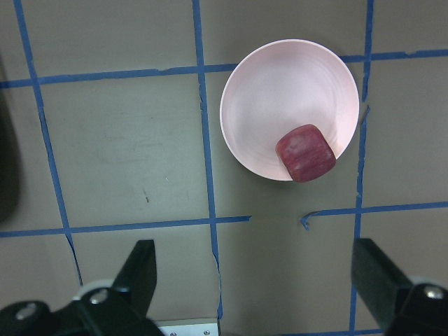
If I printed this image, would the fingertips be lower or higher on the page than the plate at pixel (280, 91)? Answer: In the image, the fingertips appear lower than the plate at pixel (280, 91).
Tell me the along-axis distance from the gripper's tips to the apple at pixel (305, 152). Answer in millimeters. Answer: About 277 mm, forward only.
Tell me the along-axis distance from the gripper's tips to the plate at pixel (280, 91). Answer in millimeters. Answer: About 340 mm, forward only.
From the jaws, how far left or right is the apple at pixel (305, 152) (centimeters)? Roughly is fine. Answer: About 8 cm to the right.
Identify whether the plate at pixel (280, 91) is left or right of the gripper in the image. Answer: Right for the plate at pixel (280, 91).
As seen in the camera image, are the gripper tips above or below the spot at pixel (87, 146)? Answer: The gripper tips appear below the spot at pixel (87, 146) in the camera image.
